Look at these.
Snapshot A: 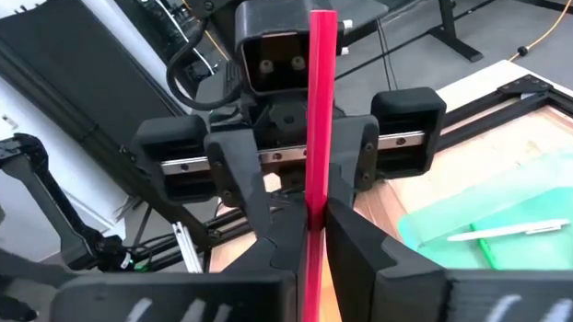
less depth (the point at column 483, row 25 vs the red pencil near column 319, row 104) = the red pencil near column 319, row 104
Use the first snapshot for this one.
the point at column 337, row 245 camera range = 0.084 m
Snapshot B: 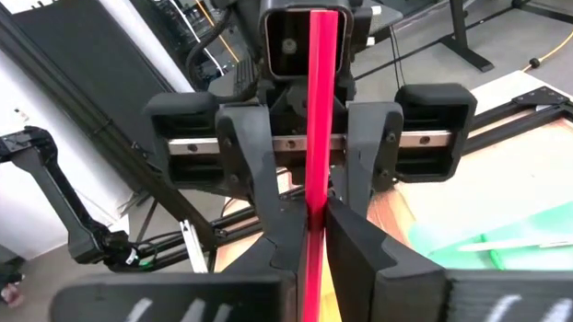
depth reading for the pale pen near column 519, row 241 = 0.406 m
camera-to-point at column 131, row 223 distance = 2.960 m
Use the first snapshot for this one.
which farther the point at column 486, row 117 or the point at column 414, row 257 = the point at column 486, row 117
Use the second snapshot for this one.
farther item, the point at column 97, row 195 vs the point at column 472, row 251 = the point at column 97, row 195
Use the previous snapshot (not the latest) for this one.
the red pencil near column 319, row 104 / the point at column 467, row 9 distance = 3.341 m
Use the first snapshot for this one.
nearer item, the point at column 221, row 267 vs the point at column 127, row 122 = the point at column 221, row 267
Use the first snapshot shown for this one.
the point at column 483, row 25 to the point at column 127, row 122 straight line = 3.212 m
